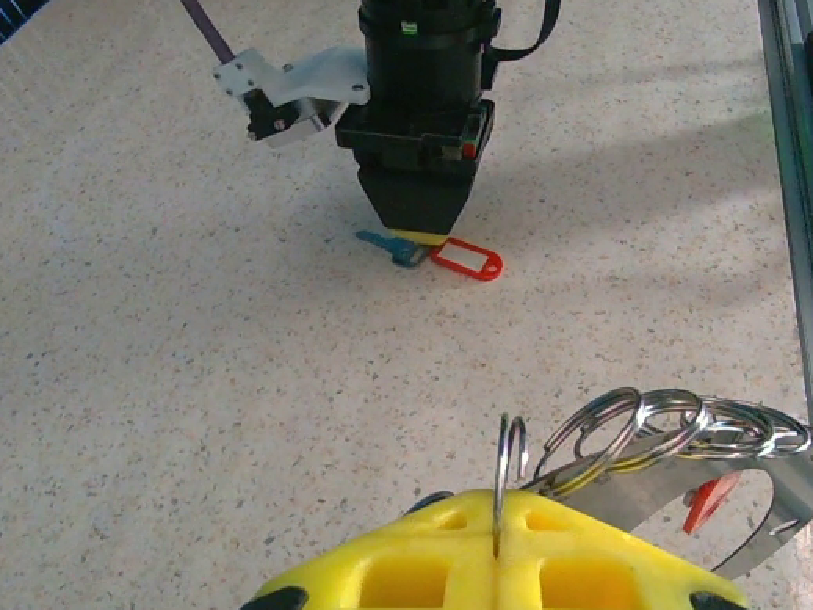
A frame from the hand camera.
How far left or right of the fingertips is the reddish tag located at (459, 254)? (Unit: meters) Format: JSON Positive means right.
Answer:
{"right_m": -0.025}
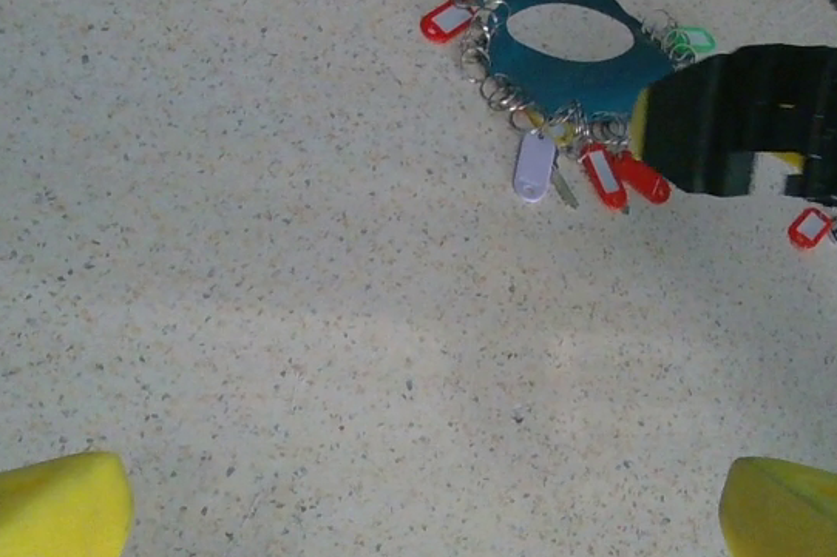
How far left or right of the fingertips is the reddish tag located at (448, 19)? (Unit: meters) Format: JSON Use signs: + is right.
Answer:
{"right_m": 0.014}
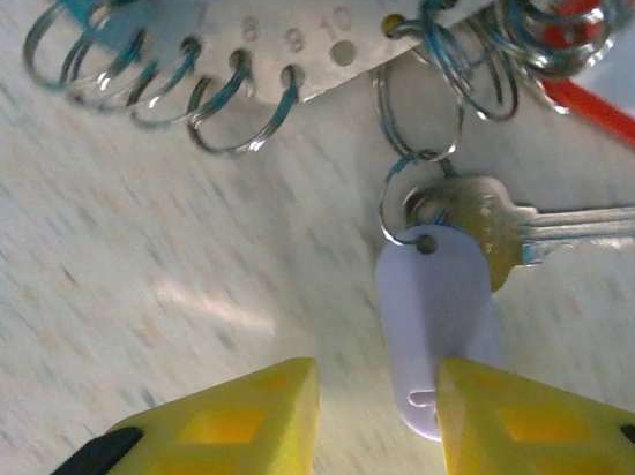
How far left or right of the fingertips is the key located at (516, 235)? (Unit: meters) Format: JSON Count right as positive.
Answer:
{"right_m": 0.027}
